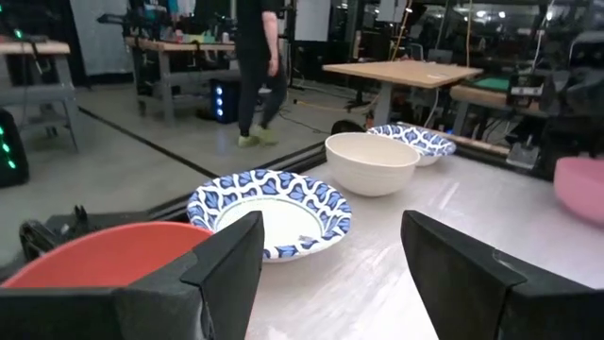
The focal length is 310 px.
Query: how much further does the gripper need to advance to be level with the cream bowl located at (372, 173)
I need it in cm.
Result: 32cm
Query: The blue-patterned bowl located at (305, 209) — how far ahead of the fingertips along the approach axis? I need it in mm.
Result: 278mm
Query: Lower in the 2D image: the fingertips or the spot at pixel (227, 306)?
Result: the spot at pixel (227, 306)
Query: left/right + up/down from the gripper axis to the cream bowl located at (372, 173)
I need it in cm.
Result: right by 9cm, down by 9cm
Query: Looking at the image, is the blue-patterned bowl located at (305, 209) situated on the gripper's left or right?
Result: left
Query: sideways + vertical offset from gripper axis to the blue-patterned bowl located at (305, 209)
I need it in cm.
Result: left by 1cm, down by 13cm
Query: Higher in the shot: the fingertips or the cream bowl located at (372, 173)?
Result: the cream bowl located at (372, 173)
